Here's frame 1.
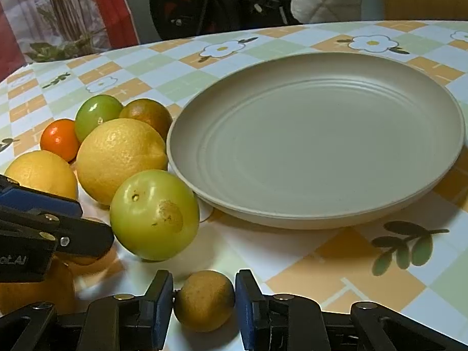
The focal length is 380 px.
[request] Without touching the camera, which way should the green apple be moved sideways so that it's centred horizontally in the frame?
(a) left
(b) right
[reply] (b)
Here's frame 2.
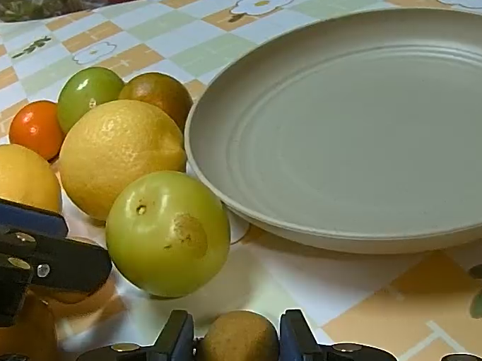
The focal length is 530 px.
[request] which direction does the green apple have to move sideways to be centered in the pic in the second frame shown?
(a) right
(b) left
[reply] (a)
